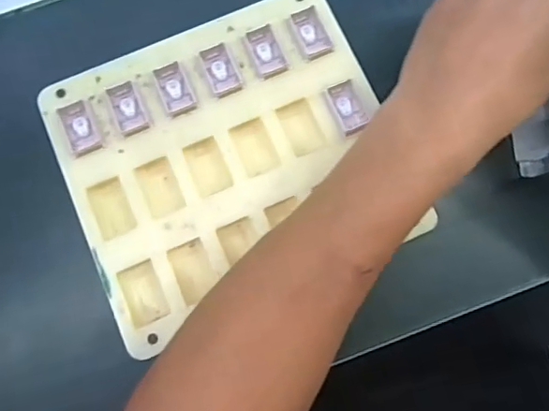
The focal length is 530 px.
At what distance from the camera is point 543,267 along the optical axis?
1.169 feet

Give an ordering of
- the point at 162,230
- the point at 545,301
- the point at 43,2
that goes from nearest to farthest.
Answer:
1. the point at 162,230
2. the point at 43,2
3. the point at 545,301

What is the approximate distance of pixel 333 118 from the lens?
1.084 feet

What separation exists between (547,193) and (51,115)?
329 mm

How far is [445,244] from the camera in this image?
0.356m

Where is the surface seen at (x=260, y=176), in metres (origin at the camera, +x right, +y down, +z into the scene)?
(-0.009, -0.019, 0.328)

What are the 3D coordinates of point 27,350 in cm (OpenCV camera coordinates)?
(-22.7, 13.2, 48.9)

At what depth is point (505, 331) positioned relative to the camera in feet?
1.545

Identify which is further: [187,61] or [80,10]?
[80,10]

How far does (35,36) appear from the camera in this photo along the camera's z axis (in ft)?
1.236

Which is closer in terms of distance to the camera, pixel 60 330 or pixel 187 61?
pixel 187 61

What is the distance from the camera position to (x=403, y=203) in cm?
25.0

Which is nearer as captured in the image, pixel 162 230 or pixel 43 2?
pixel 162 230

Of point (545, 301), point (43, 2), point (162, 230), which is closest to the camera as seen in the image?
point (162, 230)

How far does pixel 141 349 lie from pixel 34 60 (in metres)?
0.240

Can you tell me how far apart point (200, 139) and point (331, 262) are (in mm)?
130

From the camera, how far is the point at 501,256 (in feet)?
1.171

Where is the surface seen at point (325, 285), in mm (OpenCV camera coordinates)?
(22, 35, 242)

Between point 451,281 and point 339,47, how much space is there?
0.166 meters

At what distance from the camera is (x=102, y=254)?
0.313 meters

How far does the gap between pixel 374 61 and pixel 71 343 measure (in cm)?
38.7

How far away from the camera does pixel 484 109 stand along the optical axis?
0.829ft

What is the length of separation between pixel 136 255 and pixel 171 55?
5.02 inches
